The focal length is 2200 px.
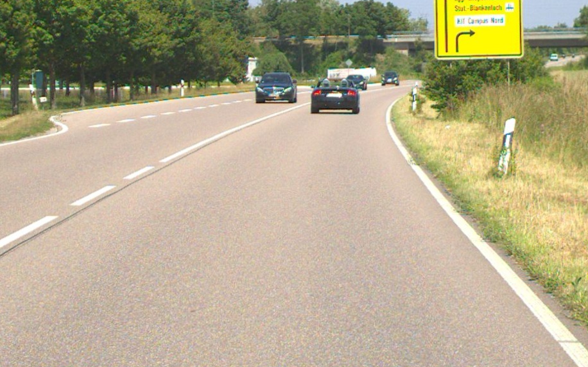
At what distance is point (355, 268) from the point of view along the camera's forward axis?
55.9 feet

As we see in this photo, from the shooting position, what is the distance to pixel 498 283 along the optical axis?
15869 millimetres

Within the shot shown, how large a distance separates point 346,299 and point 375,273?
193 centimetres

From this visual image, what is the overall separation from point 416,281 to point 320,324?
282 cm

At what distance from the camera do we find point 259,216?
22.8 metres

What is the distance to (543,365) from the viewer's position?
1145cm

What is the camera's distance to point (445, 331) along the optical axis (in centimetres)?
1296

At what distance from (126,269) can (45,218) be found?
5.75m

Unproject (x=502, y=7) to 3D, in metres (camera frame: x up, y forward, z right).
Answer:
(5.45, 68.47, 6.51)

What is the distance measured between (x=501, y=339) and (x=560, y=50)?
5793 centimetres

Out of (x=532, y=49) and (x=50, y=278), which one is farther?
(x=532, y=49)

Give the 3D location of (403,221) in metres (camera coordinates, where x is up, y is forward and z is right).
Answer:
(-0.38, 22.51, 1.12)

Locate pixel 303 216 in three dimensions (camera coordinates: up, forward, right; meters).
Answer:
(-0.34, 22.84, 0.10)

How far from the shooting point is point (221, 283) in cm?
1569

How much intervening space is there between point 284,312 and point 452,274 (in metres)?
2.81

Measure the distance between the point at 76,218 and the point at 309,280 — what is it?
261 inches

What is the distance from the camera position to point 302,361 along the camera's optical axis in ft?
38.3

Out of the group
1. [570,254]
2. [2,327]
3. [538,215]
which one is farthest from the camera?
[538,215]

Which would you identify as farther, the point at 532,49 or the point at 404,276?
the point at 532,49

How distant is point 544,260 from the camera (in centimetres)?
1716

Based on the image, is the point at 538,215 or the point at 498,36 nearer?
the point at 538,215

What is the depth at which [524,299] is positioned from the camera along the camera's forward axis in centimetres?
1483

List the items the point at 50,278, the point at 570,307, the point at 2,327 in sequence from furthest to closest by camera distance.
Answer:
1. the point at 50,278
2. the point at 570,307
3. the point at 2,327
